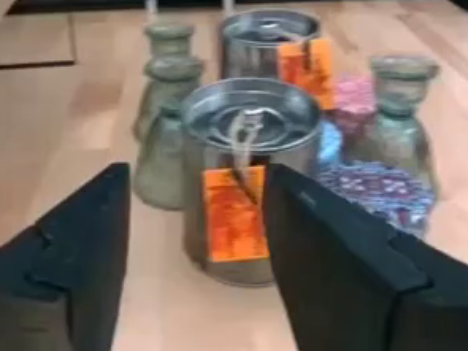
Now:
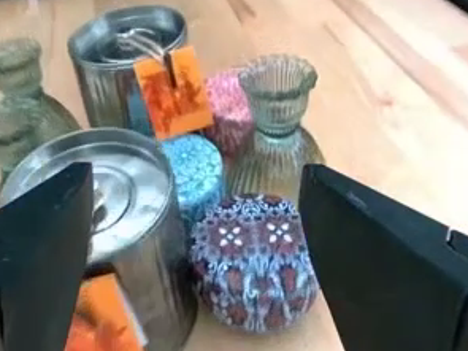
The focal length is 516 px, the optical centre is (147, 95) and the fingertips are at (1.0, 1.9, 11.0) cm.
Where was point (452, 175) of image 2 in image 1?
out of view
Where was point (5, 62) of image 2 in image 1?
[165, 34]
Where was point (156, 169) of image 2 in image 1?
[304, 112]
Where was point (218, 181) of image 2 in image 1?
[337, 151]
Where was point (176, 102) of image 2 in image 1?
[307, 84]
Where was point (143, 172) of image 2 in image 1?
[293, 113]
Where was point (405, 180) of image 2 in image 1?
out of view
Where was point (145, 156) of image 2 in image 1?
[296, 102]
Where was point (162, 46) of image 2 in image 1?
[302, 36]
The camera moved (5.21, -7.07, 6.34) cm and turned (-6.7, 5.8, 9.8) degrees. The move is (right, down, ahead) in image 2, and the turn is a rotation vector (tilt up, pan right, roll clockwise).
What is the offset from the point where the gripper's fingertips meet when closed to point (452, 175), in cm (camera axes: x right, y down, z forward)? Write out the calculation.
Same point in image 1: out of view, so can't triangulate
Estimated depth: about 30.9 cm
Right of the camera: about 18.5 cm
Down from the camera: about 4.8 cm
Offset = (right, down, depth) - fingertips = (18.5, 4.8, 30.9) - (1.0, 1.9, 11.0) = (17.5, 2.9, 19.9) cm
Between the fingers? no
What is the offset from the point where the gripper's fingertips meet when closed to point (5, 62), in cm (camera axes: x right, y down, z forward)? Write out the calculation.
Same point in image 1: (165, 34)
Lens distortion: small
With the camera's turn undone = (165, 34) rotated by (6.7, -5.8, -9.8) degrees = (97, -26)
Parallax in x = 97 - 5 = 92 px
Pixels from centre = 97 - 147 = -50 px
Depth = (focal length * move right - pixels from centre * move ahead) / parallax = (516 * 5.21 - (-50) * 6.34) / 92 = (2688.36 - (-317)) / 92 = 3005.36 / 92 = 32.7 cm
Right of the camera = (x - centre x) * depth / focal length = (5 - 147) * 32.7 / 516 = -9.0 cm
Down from the camera = (y - centre y) * depth / focal length = (62 - 95) * 32.7 / 516 = -2.1 cm
Offset = (right, down, depth) - fingertips = (-9.0, -2.1, 32.7) - (1.0, 1.9, 11.0) = (-10.0, -4.0, 21.7) cm
Between the fingers? no
